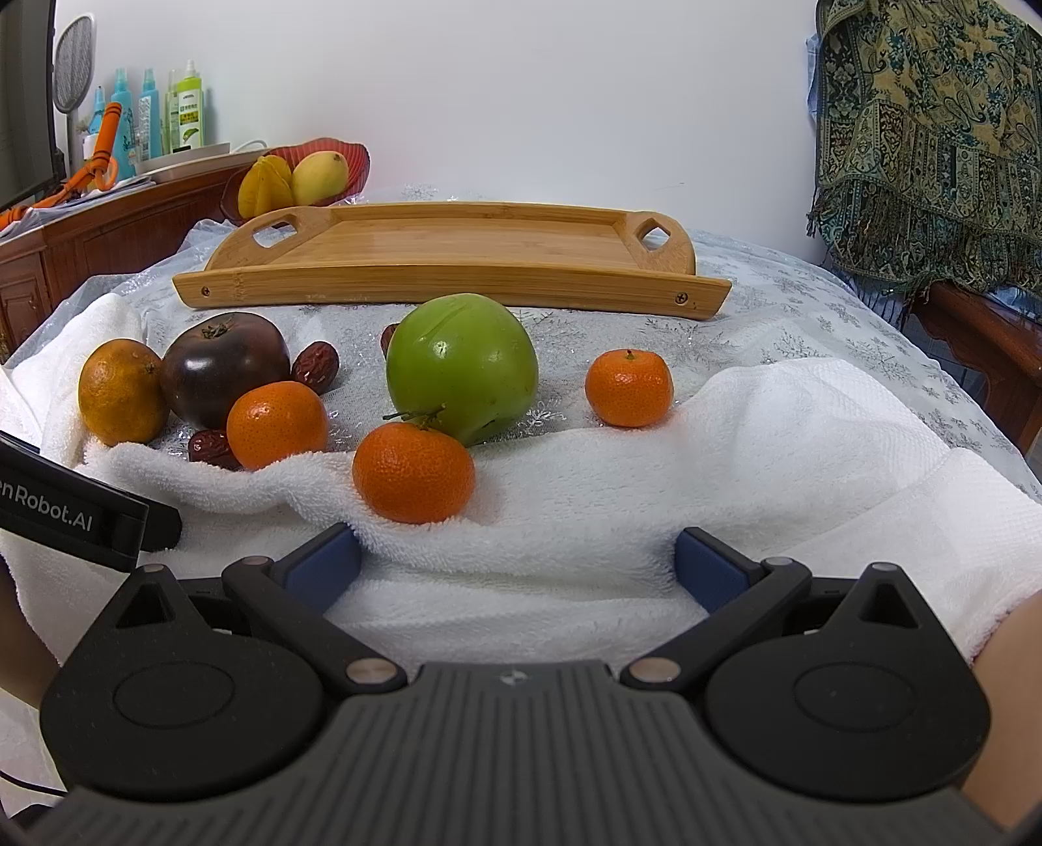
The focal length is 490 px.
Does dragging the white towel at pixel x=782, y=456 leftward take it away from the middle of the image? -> no
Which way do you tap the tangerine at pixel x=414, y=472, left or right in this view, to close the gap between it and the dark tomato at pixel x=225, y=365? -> left
